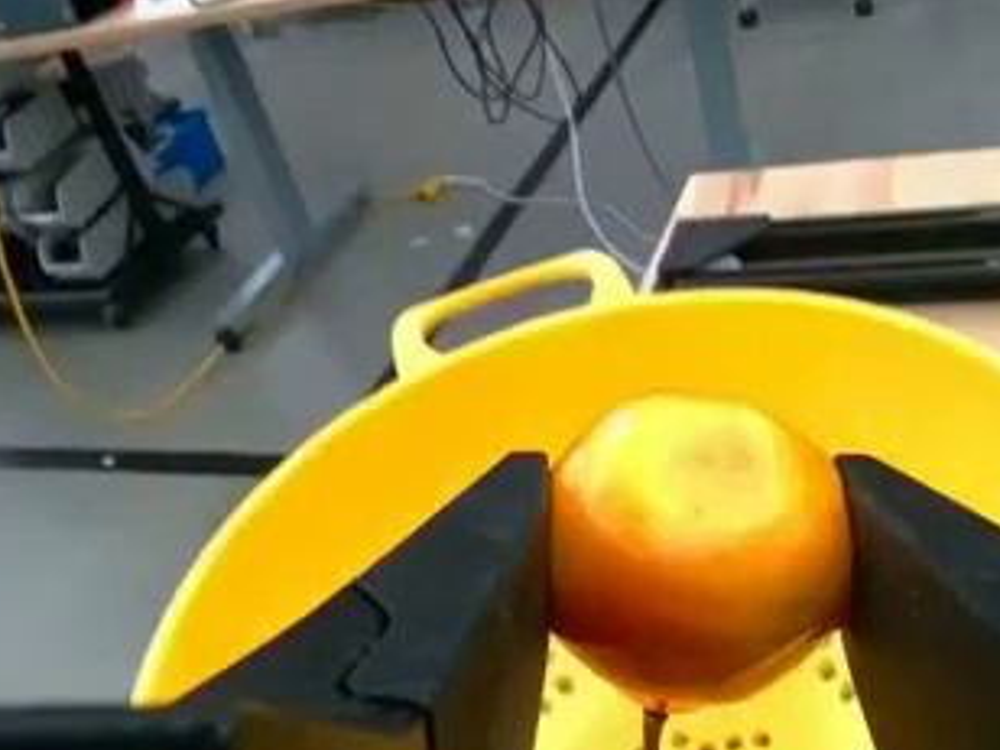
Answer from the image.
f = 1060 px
the orange-red fruit_width: 26 millimeters
lens-to-orange-red fruit distance: 90 millimeters
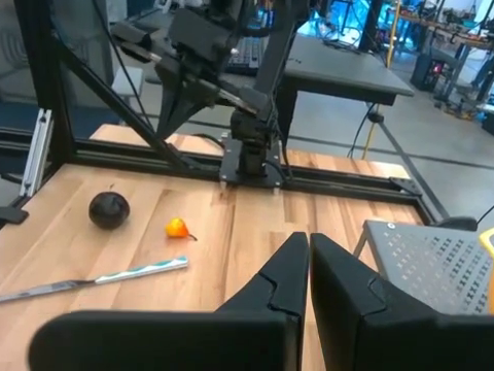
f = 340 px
the dark near-black round fruit_width: 55 millimeters
lens-to-dark near-black round fruit distance: 508 millimeters
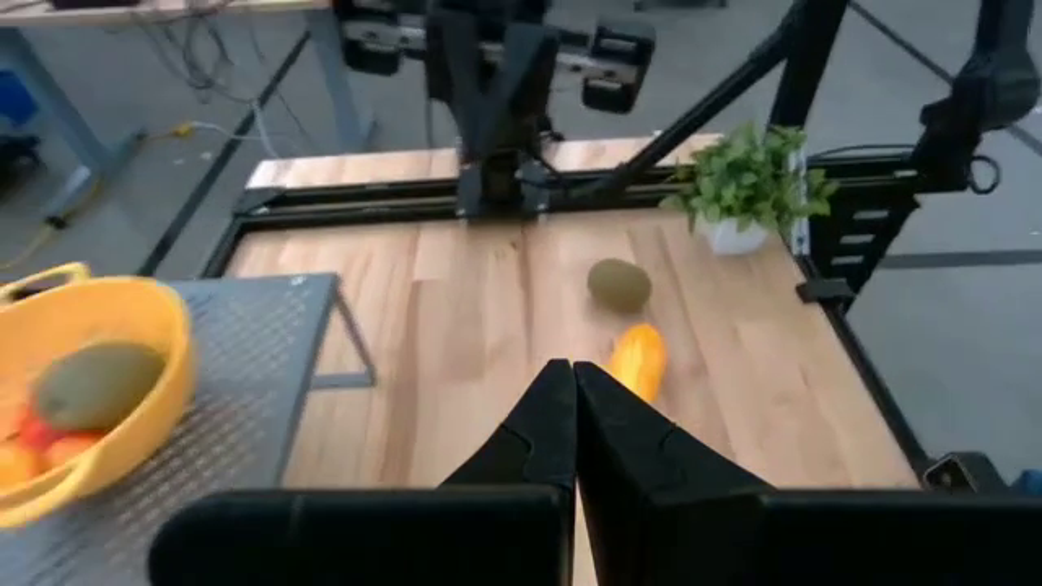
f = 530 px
the green fruit at (616, 282)_width: 70 millimeters
lens-to-green fruit at (616, 282) distance: 580 millimeters
